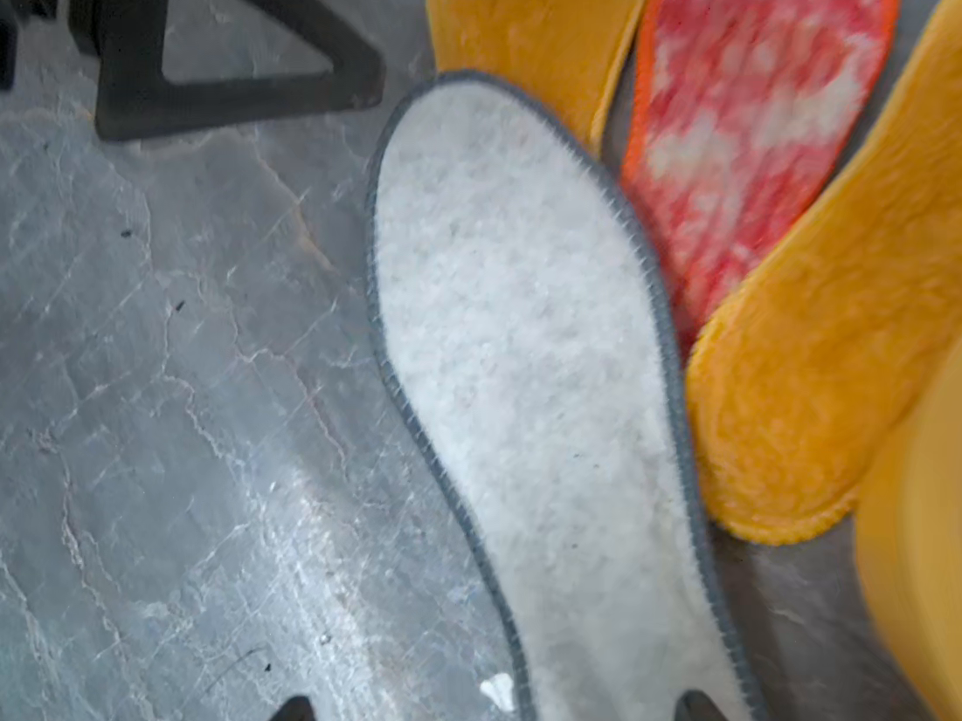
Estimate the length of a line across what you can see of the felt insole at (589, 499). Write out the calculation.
Real span ≈ 6.2 cm
Opposite edges: (467, 532), (693, 473)
Span in pixels = √((693 − 467)² + (532 − 473)²) = 234 px
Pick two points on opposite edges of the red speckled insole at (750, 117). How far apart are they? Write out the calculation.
Real span ≈ 6.4 cm
Opposite edges: (635, 104), (850, 129)
Span in pixels = √((850 − 635)² + (129 − 104)²) = 216 px
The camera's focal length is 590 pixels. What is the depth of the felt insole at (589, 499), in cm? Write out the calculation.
Depth = focal length × real span ÷ span in pixels = 590 × 6.2 ÷ 234 = 15.6 cm
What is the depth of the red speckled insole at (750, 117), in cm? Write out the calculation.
Depth = focal length × real span ÷ span in pixels = 590 × 6.4 ÷ 216 = 17.5 cm
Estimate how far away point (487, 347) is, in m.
0.17
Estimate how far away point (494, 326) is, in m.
0.17
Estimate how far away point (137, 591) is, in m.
0.20
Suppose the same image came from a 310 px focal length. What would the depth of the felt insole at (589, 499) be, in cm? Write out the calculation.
Depth = focal length × real span ÷ span in pixels = 310 × 6.2 ÷ 234 = 8.2 cm
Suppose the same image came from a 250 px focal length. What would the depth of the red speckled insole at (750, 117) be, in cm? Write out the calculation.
Depth = focal length × real span ÷ span in pixels = 250 × 6.4 ÷ 216 = 7.4 cm
